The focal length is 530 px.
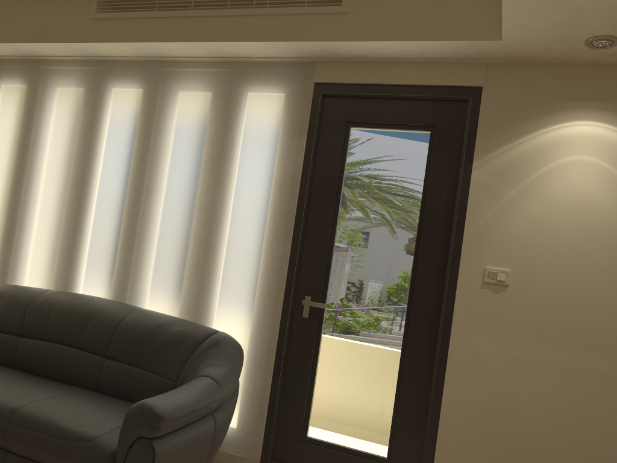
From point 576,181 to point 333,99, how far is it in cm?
146

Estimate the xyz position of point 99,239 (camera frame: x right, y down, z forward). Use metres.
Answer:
(-1.48, 0.06, 3.78)

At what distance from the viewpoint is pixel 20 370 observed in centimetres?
334

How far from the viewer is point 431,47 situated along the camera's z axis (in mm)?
2897

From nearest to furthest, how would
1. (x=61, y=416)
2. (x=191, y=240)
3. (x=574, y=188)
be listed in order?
(x=61, y=416) < (x=574, y=188) < (x=191, y=240)

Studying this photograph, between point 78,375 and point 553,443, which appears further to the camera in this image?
point 78,375

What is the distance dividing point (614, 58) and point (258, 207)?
2.11 meters

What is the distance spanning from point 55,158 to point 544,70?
11.0 ft

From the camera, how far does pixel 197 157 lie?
357cm

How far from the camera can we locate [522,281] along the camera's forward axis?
2.84m

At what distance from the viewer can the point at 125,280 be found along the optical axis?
12.1 ft

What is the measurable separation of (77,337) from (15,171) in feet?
5.39

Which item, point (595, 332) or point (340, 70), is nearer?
point (595, 332)

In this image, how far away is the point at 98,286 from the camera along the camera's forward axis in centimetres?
375

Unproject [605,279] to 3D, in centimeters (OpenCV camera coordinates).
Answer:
(151, 24, 271)

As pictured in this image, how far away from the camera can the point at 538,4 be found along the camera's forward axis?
2.30 metres

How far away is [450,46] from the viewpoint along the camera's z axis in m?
2.85

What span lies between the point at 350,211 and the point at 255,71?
3.68ft

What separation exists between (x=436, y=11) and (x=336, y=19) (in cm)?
55

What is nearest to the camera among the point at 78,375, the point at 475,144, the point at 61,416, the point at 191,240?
the point at 61,416

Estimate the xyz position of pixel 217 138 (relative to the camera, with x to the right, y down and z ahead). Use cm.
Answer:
(-60, -61, 353)

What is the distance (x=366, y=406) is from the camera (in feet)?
10.2

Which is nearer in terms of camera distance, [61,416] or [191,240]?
[61,416]
